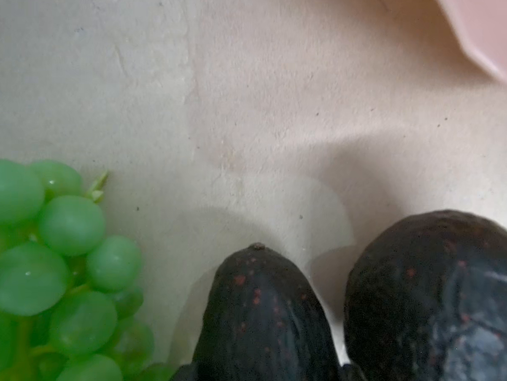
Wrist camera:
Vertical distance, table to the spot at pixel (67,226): 3.2 cm
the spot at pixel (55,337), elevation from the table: 3.8 cm
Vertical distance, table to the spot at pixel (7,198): 3.9 cm
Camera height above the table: 12.0 cm
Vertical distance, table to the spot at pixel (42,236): 3.4 cm
